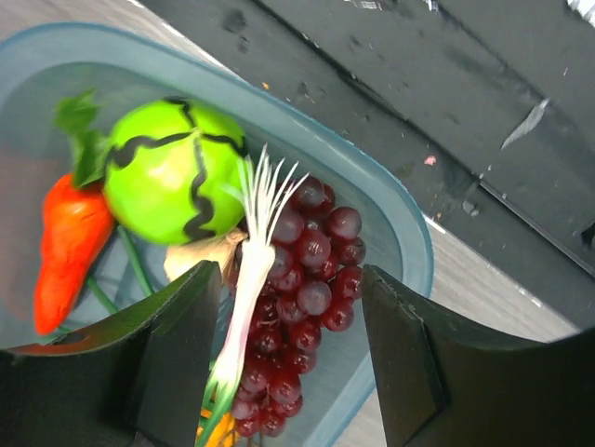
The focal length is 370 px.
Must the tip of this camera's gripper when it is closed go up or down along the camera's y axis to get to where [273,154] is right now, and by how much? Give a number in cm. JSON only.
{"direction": "up", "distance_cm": 5.7}

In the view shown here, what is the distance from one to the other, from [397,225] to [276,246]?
6.3 centimetres

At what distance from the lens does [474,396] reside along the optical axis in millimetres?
58

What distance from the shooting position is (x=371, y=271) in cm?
13.3

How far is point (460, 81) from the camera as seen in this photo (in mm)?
221

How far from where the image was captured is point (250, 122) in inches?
6.48

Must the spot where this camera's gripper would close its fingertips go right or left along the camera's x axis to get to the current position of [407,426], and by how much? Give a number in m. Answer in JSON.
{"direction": "right", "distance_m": 0.030}

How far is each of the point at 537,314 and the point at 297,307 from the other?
0.197 meters

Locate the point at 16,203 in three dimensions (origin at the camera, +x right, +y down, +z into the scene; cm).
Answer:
(-20.7, -1.6, 26.5)

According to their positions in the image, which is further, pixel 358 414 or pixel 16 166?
pixel 358 414

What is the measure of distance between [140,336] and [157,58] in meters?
0.128

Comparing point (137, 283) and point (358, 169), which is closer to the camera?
point (358, 169)

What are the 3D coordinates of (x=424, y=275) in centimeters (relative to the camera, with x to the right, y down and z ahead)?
(6.3, 2.5, 18.3)

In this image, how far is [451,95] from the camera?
0.734ft

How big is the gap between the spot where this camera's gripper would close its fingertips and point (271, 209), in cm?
4.5

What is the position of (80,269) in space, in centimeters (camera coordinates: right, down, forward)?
(-14.9, 3.0, 24.8)

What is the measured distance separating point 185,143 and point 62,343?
0.117 m

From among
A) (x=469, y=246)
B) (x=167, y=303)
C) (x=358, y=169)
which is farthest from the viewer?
(x=469, y=246)

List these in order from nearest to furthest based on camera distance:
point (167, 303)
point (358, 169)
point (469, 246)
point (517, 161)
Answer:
point (167, 303)
point (358, 169)
point (517, 161)
point (469, 246)

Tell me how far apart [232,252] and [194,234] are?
1.63 inches

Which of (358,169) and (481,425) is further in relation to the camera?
(358,169)

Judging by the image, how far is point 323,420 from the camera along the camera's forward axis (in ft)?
0.746

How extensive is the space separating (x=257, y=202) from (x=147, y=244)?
12.5 cm

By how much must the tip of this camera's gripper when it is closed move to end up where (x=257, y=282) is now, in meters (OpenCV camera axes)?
(-0.017, 0.010, 0.033)

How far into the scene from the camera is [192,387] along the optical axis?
0.358 feet

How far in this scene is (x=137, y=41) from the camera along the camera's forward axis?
0.154 m

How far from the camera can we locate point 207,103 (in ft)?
0.550
